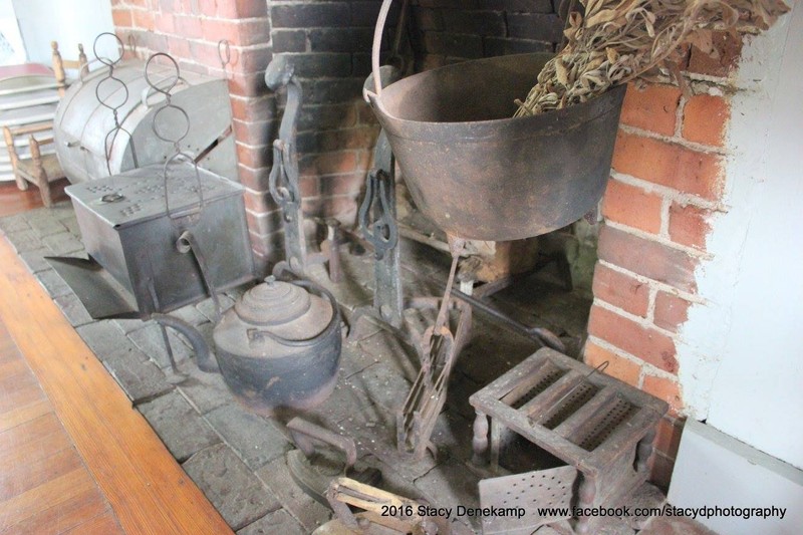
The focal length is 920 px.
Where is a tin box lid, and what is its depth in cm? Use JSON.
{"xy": [151, 193], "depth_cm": 164.5}
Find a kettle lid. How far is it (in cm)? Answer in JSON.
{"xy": [273, 303], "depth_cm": 148.6}
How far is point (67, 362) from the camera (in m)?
1.684
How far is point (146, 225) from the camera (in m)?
1.560
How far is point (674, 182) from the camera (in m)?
1.230
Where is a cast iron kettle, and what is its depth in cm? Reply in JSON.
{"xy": [274, 345], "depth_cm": 148.0}
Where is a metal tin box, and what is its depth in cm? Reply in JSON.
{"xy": [158, 228], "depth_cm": 158.1}
